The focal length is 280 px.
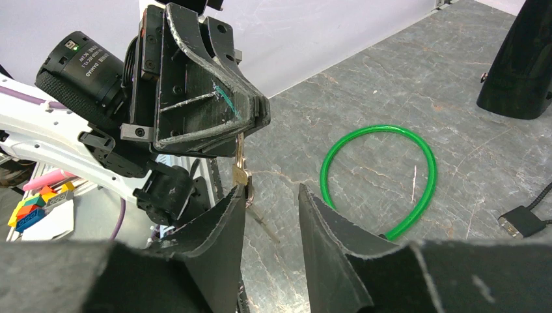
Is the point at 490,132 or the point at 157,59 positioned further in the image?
the point at 490,132

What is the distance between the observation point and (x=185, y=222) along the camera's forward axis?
49.1 cm

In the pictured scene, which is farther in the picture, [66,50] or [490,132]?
[490,132]

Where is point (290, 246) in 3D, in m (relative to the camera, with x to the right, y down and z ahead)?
(0.026, 0.143, 0.452)

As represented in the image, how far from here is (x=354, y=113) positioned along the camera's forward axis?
0.57 m

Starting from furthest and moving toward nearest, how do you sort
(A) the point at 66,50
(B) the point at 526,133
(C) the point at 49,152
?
(B) the point at 526,133, (C) the point at 49,152, (A) the point at 66,50

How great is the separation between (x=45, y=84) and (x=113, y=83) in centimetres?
4.9

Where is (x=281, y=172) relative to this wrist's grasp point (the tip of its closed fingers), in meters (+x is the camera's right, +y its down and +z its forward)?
(0.015, 0.012, 0.400)

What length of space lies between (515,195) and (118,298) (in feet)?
1.62

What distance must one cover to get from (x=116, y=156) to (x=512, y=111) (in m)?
0.56

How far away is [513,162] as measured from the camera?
1.336ft

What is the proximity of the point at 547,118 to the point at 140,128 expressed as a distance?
56.5 centimetres

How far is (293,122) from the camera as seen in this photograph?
618 mm

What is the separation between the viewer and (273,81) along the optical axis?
748mm

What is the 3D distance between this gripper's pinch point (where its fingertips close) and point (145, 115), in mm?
106

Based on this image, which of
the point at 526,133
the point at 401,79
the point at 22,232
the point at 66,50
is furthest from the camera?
the point at 22,232

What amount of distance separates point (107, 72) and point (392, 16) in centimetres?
72.9

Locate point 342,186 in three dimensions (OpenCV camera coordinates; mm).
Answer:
(117, 50, 483)

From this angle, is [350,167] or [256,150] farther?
[256,150]

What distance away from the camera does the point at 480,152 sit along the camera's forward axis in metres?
0.43

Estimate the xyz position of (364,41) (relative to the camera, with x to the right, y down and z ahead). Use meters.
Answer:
(0.241, -0.312, 0.752)

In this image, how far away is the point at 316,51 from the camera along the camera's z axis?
728 millimetres

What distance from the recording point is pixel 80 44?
0.740 ft

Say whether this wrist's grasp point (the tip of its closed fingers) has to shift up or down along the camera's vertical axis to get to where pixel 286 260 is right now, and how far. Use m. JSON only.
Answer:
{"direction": "down", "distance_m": 0.144}

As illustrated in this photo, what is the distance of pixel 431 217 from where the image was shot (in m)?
0.40

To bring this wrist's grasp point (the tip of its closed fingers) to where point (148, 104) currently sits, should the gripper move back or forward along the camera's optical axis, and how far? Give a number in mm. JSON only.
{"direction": "forward", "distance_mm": 43}

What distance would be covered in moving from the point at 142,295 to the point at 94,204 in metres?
0.79
